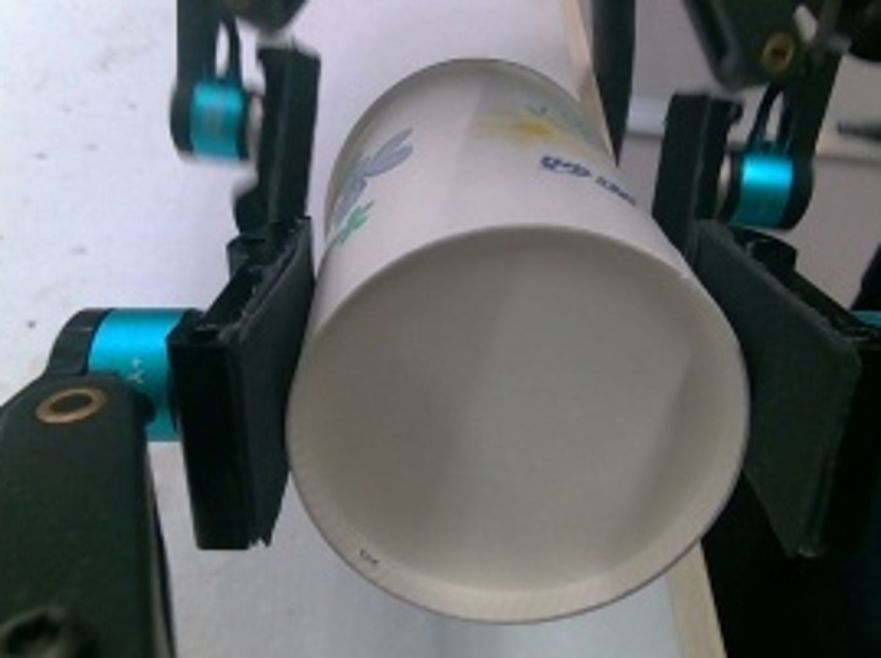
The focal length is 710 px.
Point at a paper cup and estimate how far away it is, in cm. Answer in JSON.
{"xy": [519, 404], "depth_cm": 8.0}
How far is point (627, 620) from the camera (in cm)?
18.9
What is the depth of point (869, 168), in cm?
119.9
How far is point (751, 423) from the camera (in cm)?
8.7
